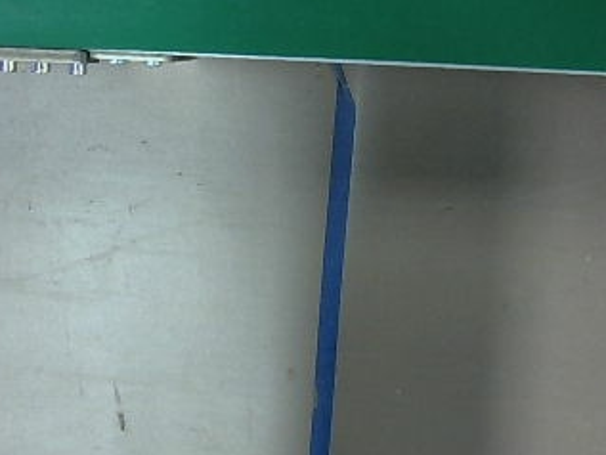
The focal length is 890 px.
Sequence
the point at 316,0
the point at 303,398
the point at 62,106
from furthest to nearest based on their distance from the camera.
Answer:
the point at 303,398
the point at 62,106
the point at 316,0

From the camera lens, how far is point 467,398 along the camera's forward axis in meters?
0.456

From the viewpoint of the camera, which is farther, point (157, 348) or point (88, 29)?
point (157, 348)

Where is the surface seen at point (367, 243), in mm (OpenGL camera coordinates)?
(32, -8, -440)

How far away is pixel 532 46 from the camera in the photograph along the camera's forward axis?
1.150 ft

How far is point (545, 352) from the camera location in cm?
45.2

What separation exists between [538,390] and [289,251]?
14.6 centimetres

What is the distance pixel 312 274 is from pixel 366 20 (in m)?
0.143

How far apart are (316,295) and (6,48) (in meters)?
0.189

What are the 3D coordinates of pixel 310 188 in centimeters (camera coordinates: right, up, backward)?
(0.4, 1.9, -43.4)

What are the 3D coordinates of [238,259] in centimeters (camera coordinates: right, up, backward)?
(-3.2, -1.6, -44.1)

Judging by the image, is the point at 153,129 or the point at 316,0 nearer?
the point at 316,0

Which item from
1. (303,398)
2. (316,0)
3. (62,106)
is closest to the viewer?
(316,0)

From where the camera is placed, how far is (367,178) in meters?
0.433

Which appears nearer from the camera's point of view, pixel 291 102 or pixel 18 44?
pixel 18 44

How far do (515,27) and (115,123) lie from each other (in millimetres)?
193

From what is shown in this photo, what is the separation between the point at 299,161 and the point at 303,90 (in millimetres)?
34

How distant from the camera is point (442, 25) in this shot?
348 mm

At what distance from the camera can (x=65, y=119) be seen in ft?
1.398

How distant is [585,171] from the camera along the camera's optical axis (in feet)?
1.424

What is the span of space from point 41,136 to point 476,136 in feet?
0.694

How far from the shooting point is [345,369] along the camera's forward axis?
0.452 metres

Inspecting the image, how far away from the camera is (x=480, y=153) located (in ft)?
1.417
